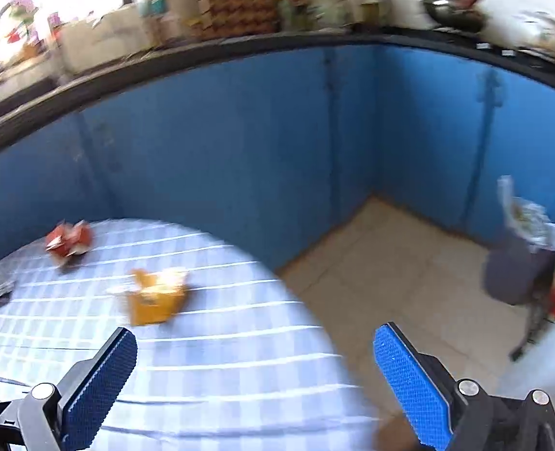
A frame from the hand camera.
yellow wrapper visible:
yep
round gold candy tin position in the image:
not in the image
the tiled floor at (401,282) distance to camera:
1.00 metres
